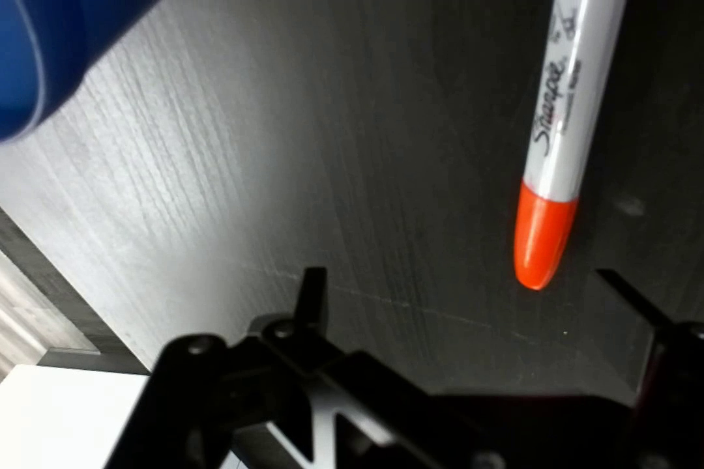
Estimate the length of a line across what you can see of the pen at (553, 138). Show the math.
Real size: about 2.0 cm
Edge pixels: (530, 133), (591, 147)
Apparent size = sqrt((591 - 530)^2 + (147 - 133)^2) = 63 px
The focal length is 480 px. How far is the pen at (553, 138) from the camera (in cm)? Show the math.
Distance = focal length * real size / apparent size = 480 * 2.0 / 63 = 15.2 cm
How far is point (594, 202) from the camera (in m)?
0.189
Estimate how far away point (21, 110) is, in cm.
12.1
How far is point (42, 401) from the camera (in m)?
2.379
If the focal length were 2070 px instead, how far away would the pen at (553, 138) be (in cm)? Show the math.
Distance = focal length * real size / apparent size = 2070 * 2.0 / 63 = 65.7 cm
